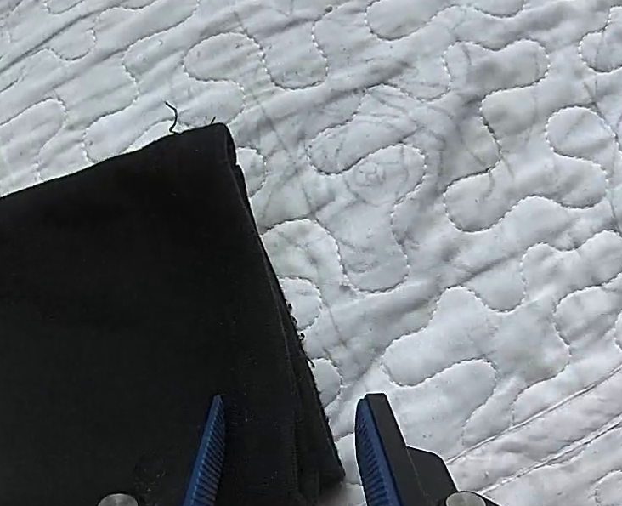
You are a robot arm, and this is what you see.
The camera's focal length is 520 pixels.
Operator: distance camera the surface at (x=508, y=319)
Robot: 16.0 cm
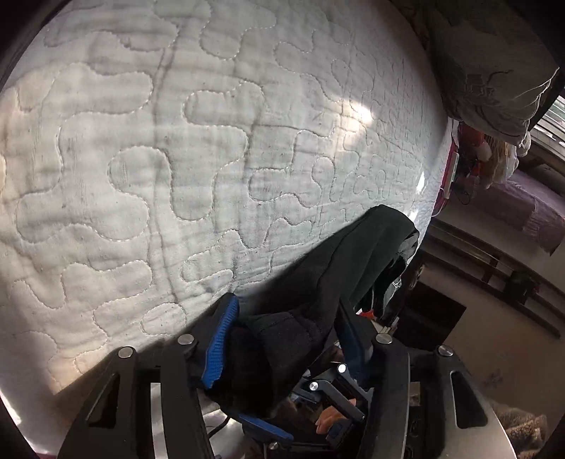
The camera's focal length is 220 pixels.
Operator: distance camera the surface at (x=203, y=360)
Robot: 6.7 cm
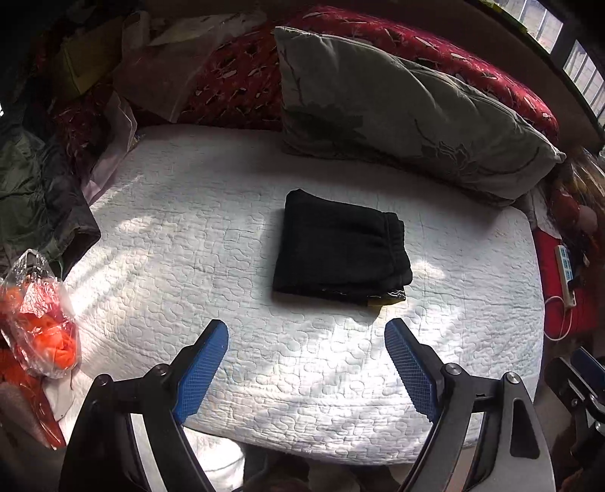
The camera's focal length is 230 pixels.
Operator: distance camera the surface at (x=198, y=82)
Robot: 45.3 cm
